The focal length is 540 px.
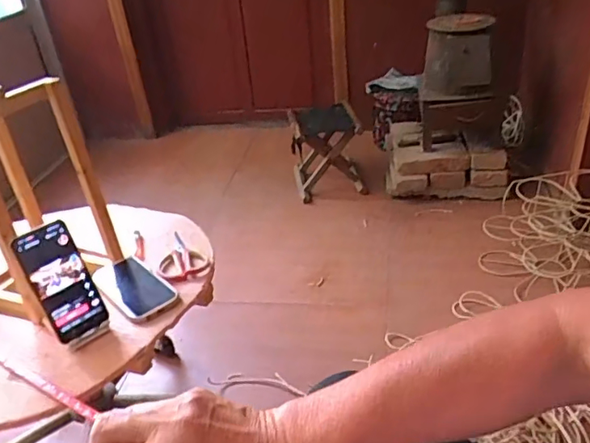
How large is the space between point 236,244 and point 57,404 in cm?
92.0

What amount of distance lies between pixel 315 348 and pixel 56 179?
0.750 metres

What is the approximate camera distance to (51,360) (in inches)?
29.18

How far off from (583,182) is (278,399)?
0.916 meters

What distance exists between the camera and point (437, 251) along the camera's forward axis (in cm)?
148.5

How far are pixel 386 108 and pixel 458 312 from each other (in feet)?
3.138

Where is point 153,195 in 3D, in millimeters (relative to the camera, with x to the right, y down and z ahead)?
(-520, -96, 1979)

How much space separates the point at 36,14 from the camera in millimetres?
2009

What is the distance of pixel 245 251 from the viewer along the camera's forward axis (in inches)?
61.23

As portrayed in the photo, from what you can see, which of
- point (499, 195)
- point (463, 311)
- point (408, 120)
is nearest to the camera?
point (463, 311)

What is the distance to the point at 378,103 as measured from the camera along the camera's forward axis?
2012 millimetres

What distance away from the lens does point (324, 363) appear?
120.2 cm

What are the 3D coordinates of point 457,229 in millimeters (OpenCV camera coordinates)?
(468, 25, 1559)

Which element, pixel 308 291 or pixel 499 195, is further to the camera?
pixel 499 195

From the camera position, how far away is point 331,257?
1.542m

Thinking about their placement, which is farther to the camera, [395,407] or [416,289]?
[416,289]

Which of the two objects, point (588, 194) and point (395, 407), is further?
point (588, 194)

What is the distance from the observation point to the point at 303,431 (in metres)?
0.392

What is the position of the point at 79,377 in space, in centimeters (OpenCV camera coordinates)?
(-28.7, 20.7, 71.9)

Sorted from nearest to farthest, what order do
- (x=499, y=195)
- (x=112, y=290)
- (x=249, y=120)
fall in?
(x=112, y=290)
(x=499, y=195)
(x=249, y=120)

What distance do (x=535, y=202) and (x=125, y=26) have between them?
1449 millimetres

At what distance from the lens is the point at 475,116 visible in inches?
67.21

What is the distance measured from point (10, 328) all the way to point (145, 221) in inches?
12.04
